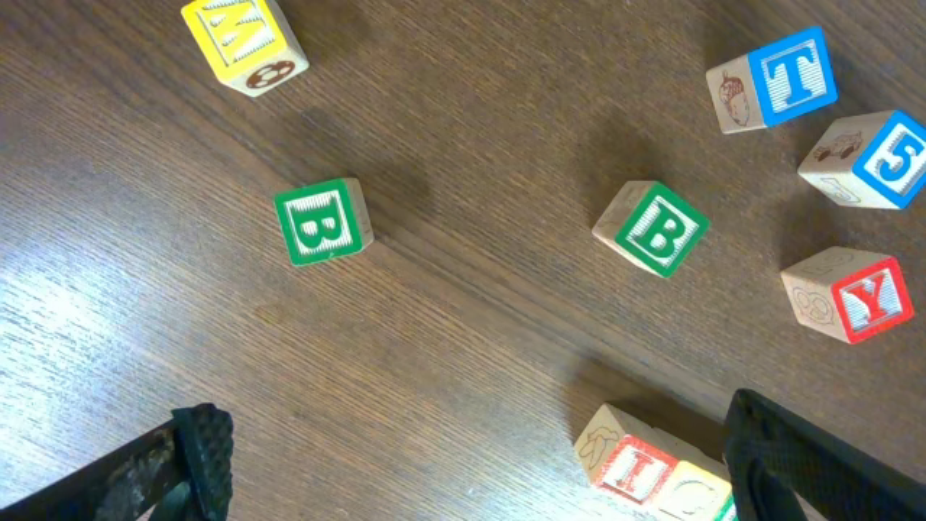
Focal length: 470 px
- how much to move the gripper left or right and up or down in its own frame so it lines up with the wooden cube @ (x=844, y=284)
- 16.4 centimetres right / 2.4 centimetres down.
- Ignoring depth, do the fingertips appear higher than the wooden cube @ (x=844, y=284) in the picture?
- No.
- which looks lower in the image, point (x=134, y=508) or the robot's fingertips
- Point (x=134, y=508).
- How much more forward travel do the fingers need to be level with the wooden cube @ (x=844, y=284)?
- 10.4 centimetres.
